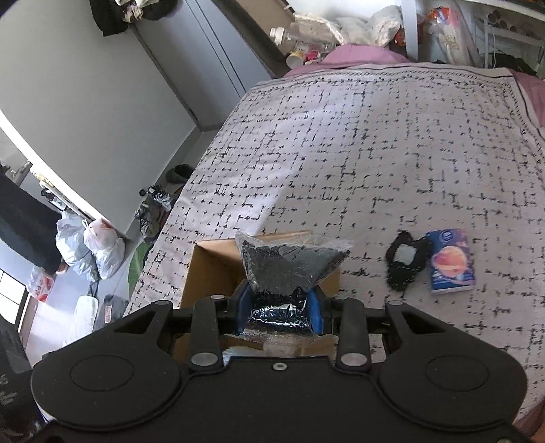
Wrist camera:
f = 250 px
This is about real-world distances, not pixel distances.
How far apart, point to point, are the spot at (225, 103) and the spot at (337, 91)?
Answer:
A straight line from the spot at (225, 103) to the spot at (337, 91) would be 111.7 centimeters long.
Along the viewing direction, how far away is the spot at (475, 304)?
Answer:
The camera is separated from the spot at (475, 304) by 20.9 centimeters.
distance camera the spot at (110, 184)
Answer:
From where the picture was taken, the spot at (110, 184) is about 115.9 centimeters away.
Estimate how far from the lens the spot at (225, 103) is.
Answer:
The estimated depth of the spot at (225, 103) from the camera is 143.3 centimeters.
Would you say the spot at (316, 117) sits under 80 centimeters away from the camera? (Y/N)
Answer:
Y
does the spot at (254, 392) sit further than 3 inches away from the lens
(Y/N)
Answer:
N
